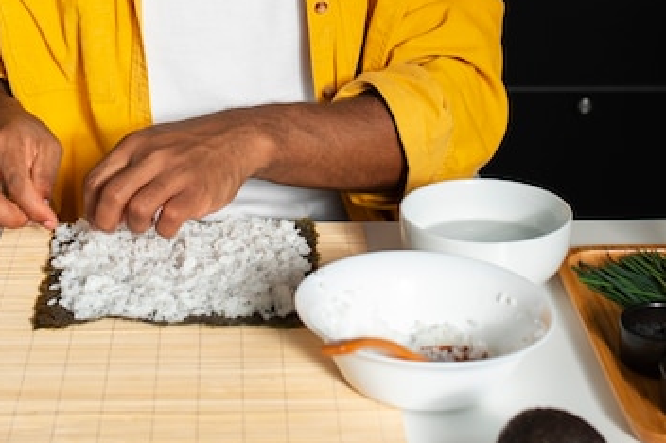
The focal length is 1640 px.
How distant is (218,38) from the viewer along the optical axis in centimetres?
209

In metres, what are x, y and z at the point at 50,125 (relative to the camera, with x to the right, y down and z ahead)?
(-0.37, -0.12, 2.11)

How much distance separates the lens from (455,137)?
6.41 feet

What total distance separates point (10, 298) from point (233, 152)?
0.96ft

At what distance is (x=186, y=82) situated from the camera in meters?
2.09

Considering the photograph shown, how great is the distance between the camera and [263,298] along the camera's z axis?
5.17 ft

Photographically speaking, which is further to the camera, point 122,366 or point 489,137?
point 489,137

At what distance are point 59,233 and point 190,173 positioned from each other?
177 mm

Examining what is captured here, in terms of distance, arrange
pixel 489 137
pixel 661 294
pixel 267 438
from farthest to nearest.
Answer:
pixel 489 137 → pixel 661 294 → pixel 267 438

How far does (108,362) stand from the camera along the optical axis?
57.6 inches

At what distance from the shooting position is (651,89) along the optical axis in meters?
3.30

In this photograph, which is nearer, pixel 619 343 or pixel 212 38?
pixel 619 343

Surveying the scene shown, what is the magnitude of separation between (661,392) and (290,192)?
79cm

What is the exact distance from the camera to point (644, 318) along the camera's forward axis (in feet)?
4.93

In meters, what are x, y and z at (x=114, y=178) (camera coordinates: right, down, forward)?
(-0.21, -0.04, 1.60)

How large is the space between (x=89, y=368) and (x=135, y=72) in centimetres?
71

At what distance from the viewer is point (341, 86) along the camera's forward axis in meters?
2.08

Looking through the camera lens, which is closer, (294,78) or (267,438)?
(267,438)

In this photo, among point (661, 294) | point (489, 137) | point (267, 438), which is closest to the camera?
point (267, 438)

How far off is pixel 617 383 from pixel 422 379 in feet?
0.63

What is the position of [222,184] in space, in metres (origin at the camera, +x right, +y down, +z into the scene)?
(-0.11, -0.04, 1.67)

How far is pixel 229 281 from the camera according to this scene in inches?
63.0

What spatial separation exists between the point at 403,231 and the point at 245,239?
0.54ft
